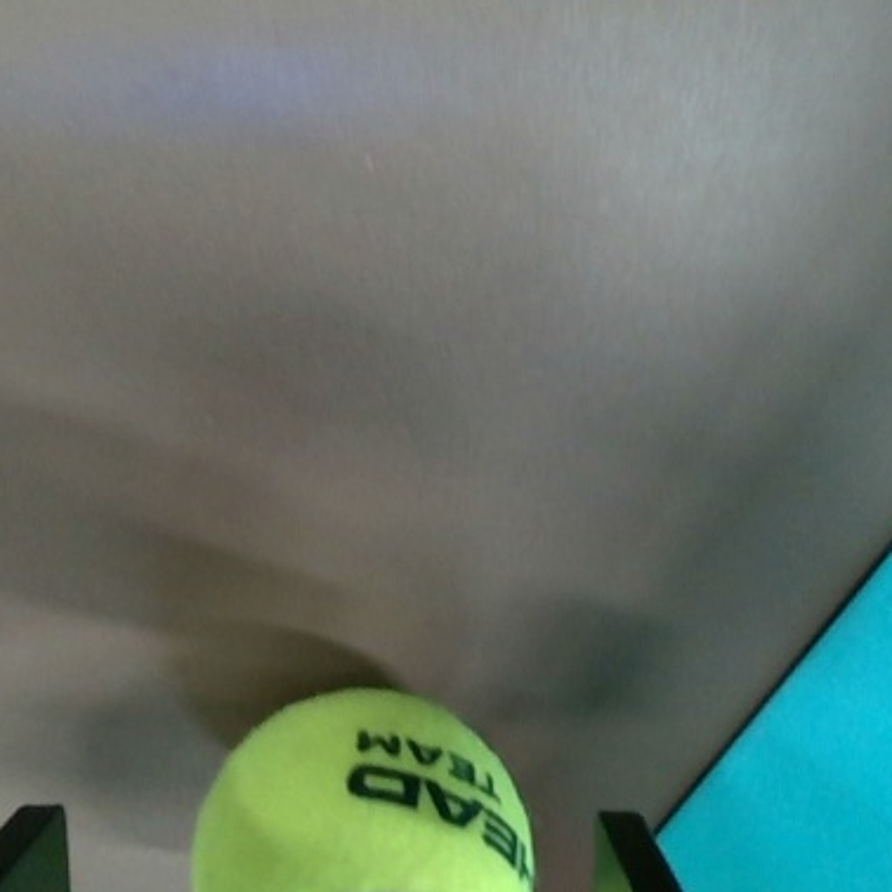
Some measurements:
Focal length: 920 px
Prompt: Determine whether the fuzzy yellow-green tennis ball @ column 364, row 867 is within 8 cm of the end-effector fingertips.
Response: Yes

